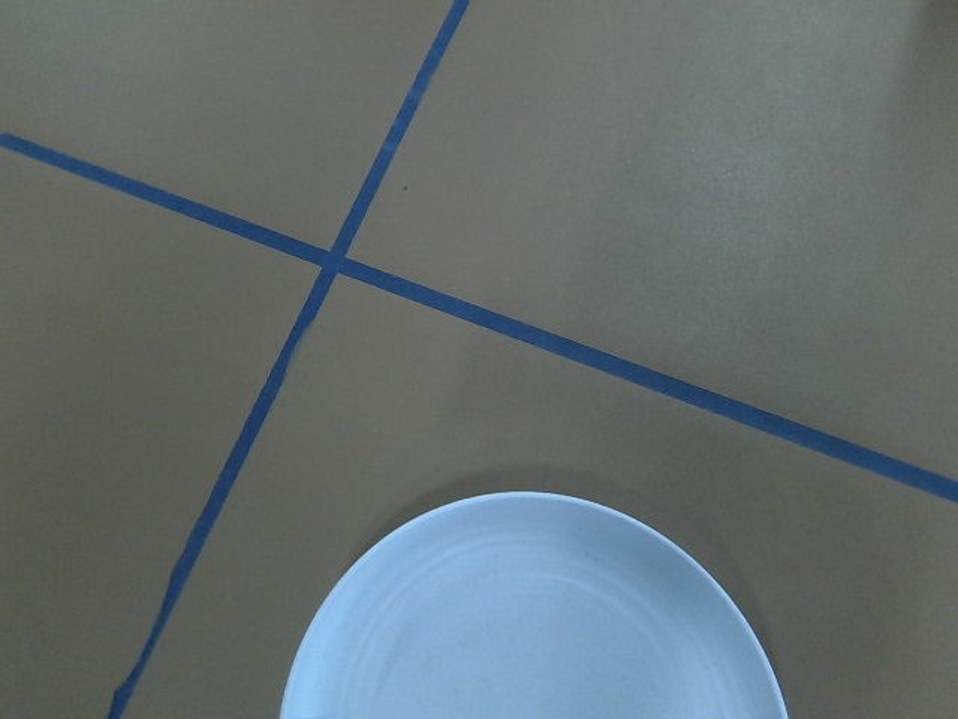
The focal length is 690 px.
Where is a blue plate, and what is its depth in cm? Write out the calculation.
Location: (514, 605)
Opposite edges: (322, 605), (734, 605)
Span in pixels = 734 - 322 = 412 px
True span ≈ 19.5 cm
Depth = focal length * true span / span in pixels = 690 * 19.5 / 412 = 32.7 cm
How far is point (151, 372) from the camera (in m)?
0.404
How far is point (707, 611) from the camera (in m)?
0.322
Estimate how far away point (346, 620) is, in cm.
34.3
